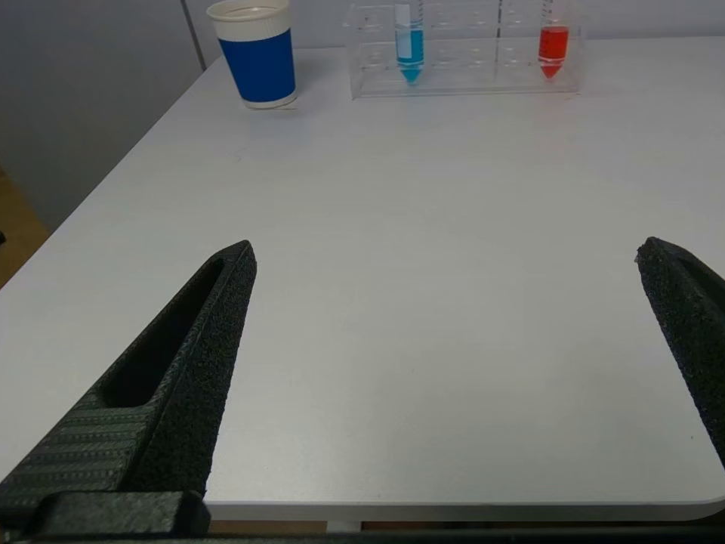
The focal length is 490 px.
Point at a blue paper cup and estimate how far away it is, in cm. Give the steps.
Position in the image: (253, 25)
Opposite edges: (225, 56), (292, 50)
Apparent size = √((292 - 225)² + (56 - 50)²) = 67 px
Real size ≈ 6.5 cm
Distance from the camera = focal length · real size / apparent size = 490 · 6.5 / 67 = 47.5 cm
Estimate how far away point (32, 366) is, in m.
0.28
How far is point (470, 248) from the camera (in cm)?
33.2
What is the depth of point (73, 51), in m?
0.73
